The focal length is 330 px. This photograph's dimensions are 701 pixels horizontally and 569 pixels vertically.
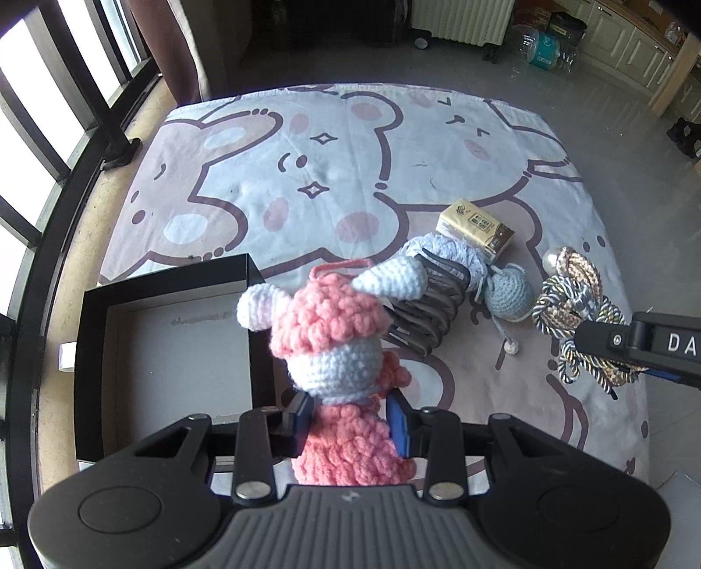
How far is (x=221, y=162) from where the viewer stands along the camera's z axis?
1.274 ft

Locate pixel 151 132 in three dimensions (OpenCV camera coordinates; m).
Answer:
(-0.421, -0.398, 0.515)

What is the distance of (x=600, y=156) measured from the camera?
691 mm

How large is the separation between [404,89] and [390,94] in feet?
0.096

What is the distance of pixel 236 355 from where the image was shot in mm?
296

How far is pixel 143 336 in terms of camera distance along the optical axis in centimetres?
30.2

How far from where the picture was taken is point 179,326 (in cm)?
30.6

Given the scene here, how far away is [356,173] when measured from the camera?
0.374 metres

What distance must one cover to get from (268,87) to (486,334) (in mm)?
837

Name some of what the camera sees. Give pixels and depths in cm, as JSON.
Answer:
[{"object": "pink crochet doll", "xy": [333, 332], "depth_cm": 12.5}, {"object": "black box", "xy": [166, 280], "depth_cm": 27.3}]

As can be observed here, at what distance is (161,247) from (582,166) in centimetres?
99.3

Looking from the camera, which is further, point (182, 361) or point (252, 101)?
point (252, 101)

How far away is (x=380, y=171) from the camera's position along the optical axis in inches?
14.79

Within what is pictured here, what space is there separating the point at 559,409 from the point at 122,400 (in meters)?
0.463

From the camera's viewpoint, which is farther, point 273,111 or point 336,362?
point 273,111

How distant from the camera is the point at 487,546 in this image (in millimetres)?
43

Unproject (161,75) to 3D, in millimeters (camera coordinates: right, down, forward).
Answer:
(-512, -662, 586)

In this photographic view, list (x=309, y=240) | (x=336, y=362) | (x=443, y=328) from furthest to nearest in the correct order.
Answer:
(x=309, y=240) > (x=443, y=328) > (x=336, y=362)
